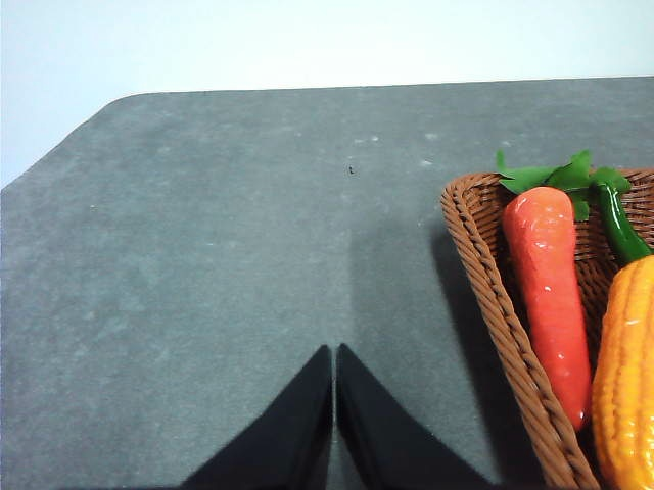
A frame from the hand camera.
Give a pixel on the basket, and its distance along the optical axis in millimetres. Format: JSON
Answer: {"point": [491, 296], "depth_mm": 216}
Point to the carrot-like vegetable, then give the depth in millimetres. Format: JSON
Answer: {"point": [547, 287], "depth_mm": 248}
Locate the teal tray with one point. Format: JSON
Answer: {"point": null}
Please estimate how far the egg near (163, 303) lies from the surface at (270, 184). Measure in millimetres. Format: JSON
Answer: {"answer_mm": null}
